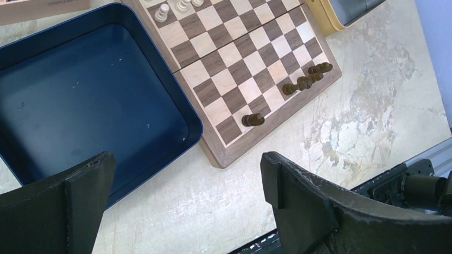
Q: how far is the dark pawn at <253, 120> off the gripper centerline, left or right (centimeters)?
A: 7.4 right
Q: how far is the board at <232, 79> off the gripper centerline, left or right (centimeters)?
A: 4.8 right
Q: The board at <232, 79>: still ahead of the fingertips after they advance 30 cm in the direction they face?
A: No.
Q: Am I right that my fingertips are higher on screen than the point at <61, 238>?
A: Yes.
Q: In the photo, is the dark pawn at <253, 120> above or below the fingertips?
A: Above.
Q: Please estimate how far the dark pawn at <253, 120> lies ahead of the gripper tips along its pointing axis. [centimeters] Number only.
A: 14.2
